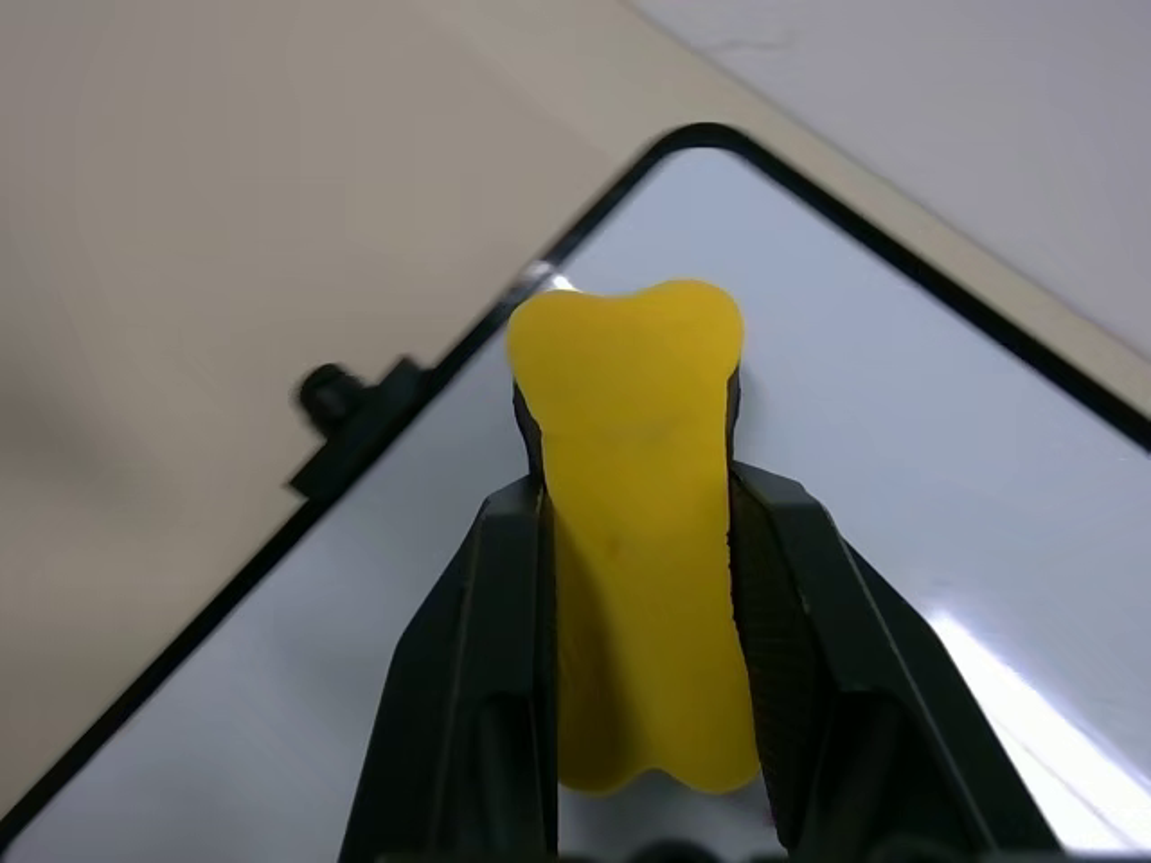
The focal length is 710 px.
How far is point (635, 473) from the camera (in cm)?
9.4
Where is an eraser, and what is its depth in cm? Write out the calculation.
Pixel: (637, 540)
Endpoints: (624, 295), (641, 771)
Span in pixels = √((641 − 624)² + (771 − 295)²) = 476 px
Physical span ≈ 6.5 cm
Depth = focal length × physical span ÷ span in pixels = 710 × 6.5 ÷ 476 = 9.7 cm
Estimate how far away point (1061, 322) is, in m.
0.114
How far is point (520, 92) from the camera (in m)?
0.148
